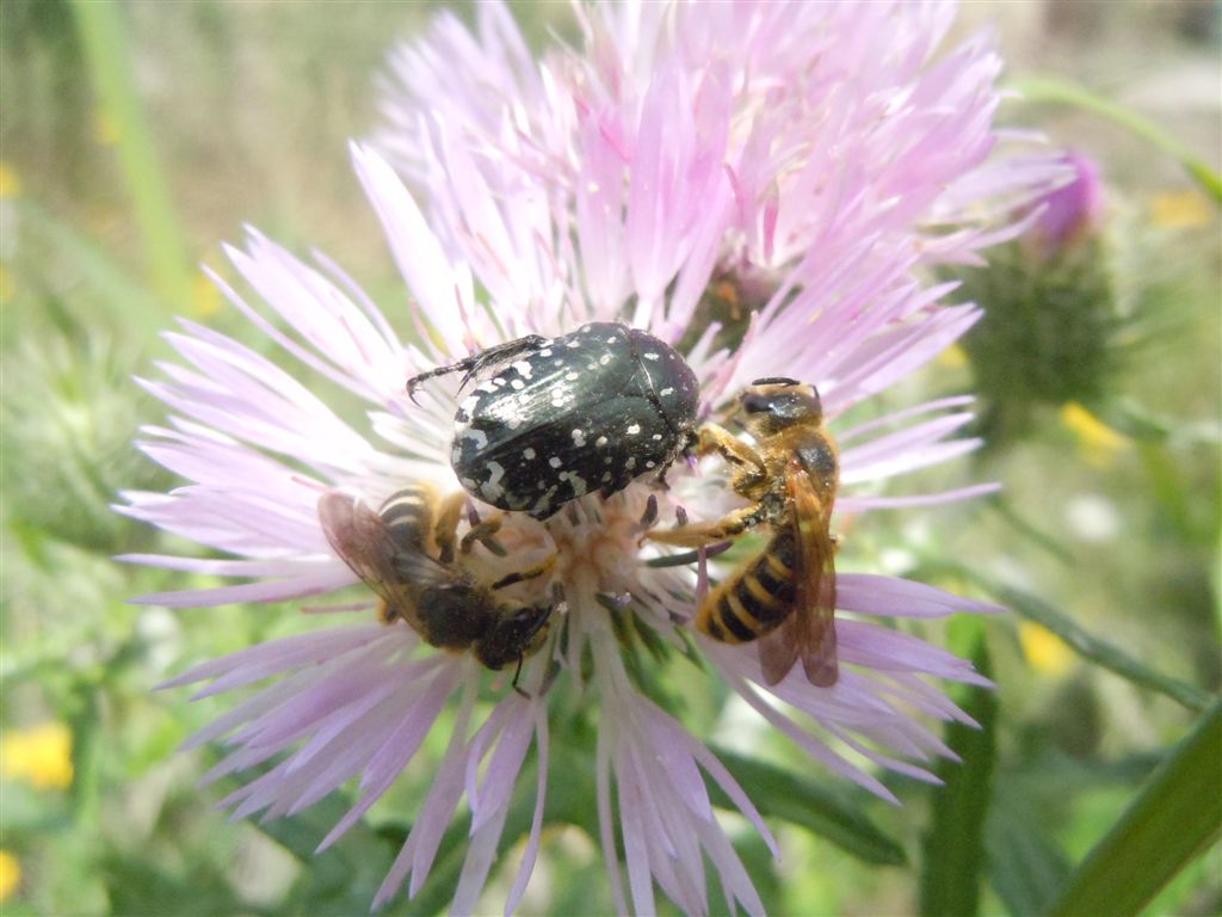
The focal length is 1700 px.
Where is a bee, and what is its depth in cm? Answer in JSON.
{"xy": [794, 522], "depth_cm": 6.8}
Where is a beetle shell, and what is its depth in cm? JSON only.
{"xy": [574, 417], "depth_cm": 6.5}
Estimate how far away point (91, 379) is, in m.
0.10
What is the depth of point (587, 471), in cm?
6.6
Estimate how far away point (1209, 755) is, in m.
0.06
